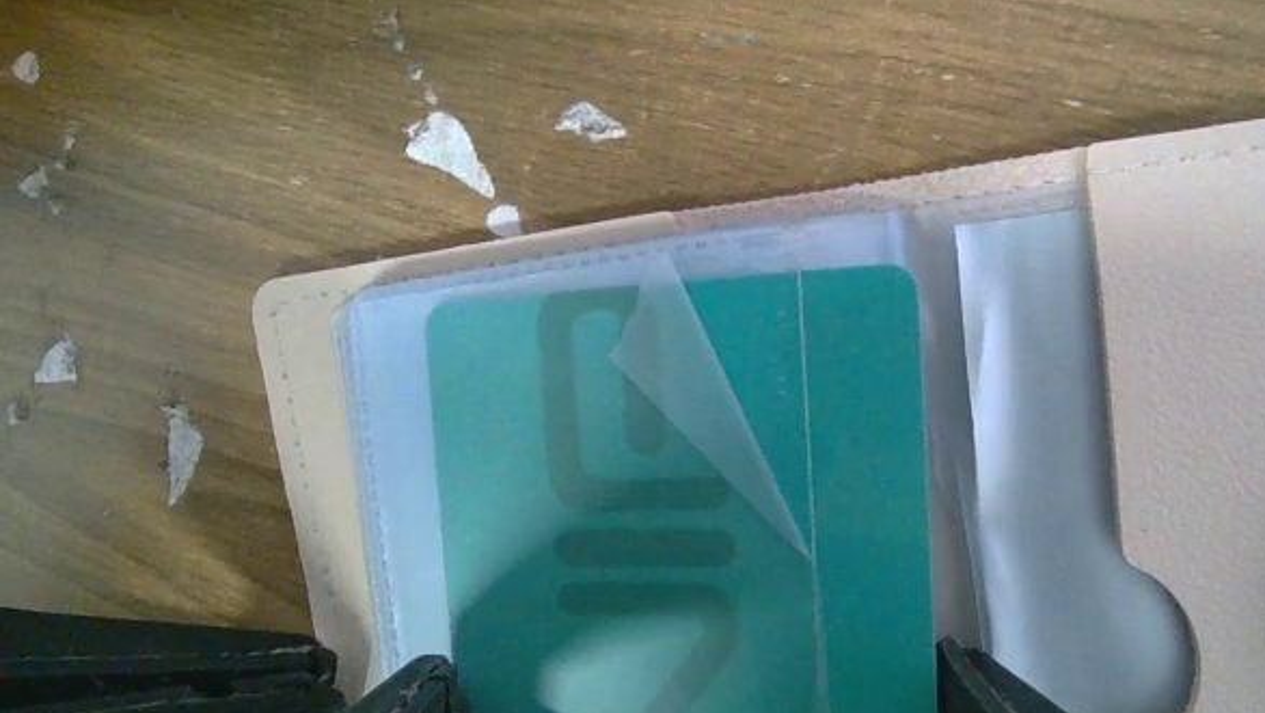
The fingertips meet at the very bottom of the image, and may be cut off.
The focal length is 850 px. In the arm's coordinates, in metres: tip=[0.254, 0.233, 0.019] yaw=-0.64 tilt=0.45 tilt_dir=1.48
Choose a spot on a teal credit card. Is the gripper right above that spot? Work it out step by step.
Teal credit card: pixel (683, 467)
Going straight down, the gripper lands at: (698, 702)
Error right in the image ≈ 0.000 m
Error up in the image ≈ 0.027 m
Image right, in the arm's axes = (cos(yaw), sin(yaw)) = (cos(-0.64), sin(-0.64)) = (0.802, -0.597)
Image up, in the arm's axes = (-sin(yaw), cos(yaw)) = (0.597, 0.802)
Move = error right × image right + error up × image up = 0.000 × (0.802, -0.597) + 0.027 × (0.597, 0.802) = (0.016, 0.022) m
New position = tip + move = (0.254, 0.233) + (0.016, 0.022) = (0.270, 0.255) m
Length of the move = √(0.016² + 0.022²) = 0.027 m
Lined up (within 0.02 m)? 0.027 ≥ 0.02, so no
